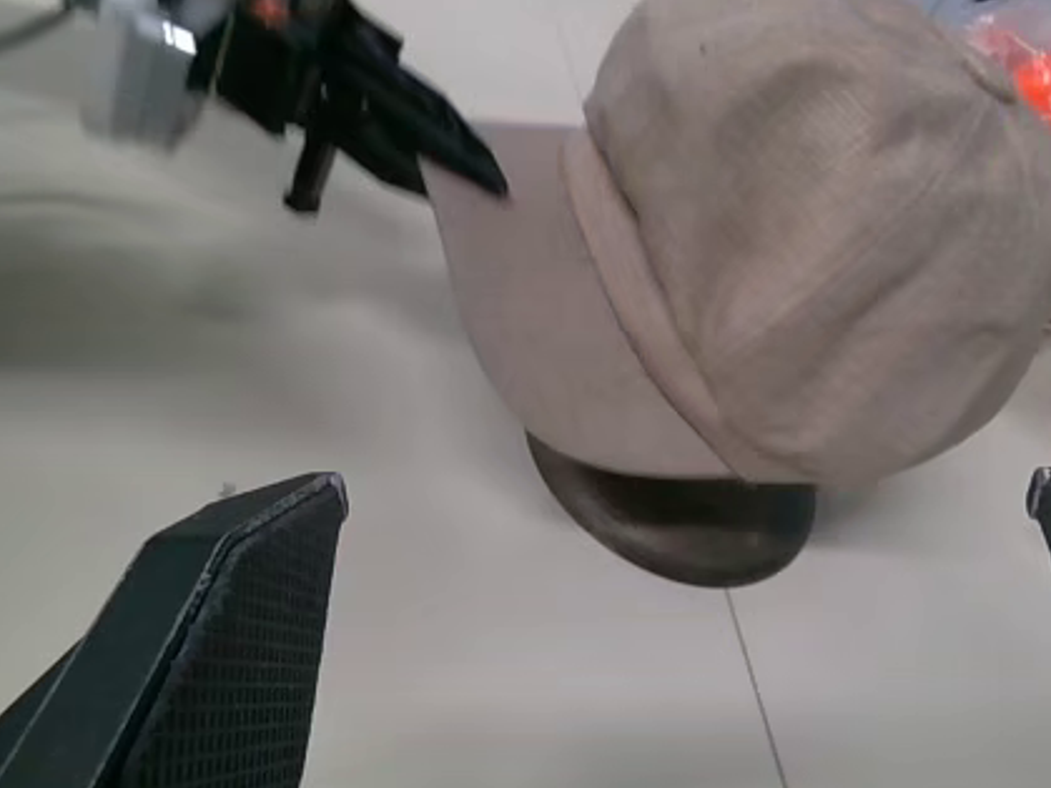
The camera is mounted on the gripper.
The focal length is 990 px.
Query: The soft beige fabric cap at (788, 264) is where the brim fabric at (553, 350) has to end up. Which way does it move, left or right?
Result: Right.
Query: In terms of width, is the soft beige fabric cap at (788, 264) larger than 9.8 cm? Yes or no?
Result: Yes.
